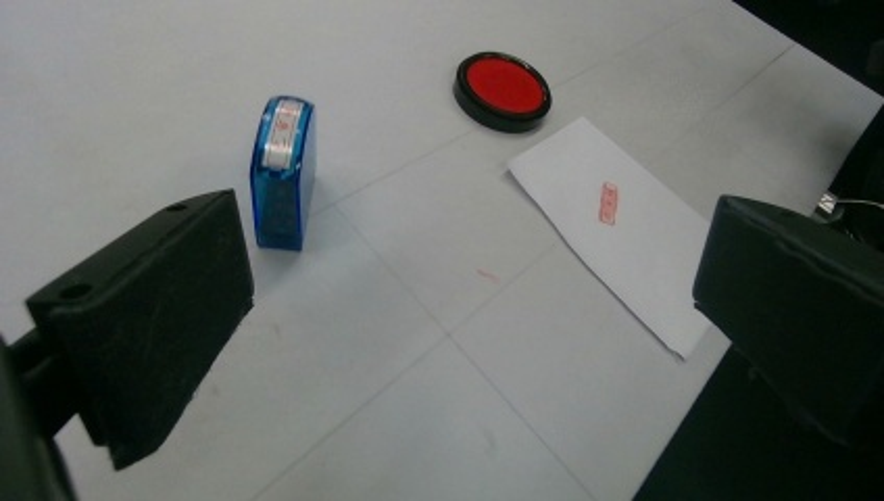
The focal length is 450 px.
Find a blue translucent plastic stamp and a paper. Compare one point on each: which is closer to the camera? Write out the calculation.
Blue translucent plastic stamp: pixel (284, 155), depth ~ 18.0 cm
Paper: pixel (630, 228), depth ~ 28.5 cm
Depths: 18.0 < 28.5
Answer: blue translucent plastic stamp
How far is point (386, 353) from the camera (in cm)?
20.3
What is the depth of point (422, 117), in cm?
29.0
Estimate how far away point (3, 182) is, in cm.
19.9
